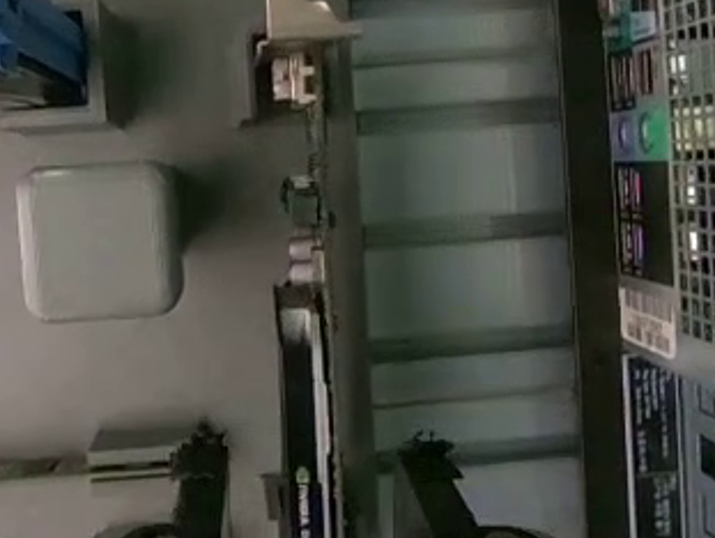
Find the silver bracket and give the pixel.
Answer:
(304, 60)

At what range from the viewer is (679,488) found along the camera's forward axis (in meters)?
0.321

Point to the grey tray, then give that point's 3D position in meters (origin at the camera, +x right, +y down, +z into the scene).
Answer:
[24,414], at (-0.114, 0.050, 0.302)

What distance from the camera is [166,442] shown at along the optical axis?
11.61 inches

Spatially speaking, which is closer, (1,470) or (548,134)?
(1,470)

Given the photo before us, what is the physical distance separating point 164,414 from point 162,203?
0.161m

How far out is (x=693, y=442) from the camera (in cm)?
31.5

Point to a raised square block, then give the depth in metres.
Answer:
(97,237), 0.163 metres

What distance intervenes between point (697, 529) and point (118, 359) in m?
0.200

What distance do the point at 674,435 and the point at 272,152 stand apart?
16.5 cm

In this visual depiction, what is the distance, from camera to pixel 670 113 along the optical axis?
10.44 inches

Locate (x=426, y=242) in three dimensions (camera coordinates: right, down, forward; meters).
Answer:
(0.023, -0.010, 0.318)

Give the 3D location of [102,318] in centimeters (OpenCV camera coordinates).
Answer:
(-4.8, 0.9, 16.6)

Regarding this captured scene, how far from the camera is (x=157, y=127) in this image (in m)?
0.299

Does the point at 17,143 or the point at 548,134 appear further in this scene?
the point at 548,134

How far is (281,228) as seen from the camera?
309 mm

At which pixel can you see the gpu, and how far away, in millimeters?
(309, 414), 238 millimeters

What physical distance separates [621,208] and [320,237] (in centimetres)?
11.7

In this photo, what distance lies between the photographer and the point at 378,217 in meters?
0.315

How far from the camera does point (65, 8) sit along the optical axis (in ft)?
0.831

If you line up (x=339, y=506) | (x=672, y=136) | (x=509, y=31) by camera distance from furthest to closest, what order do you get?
(x=509, y=31)
(x=672, y=136)
(x=339, y=506)
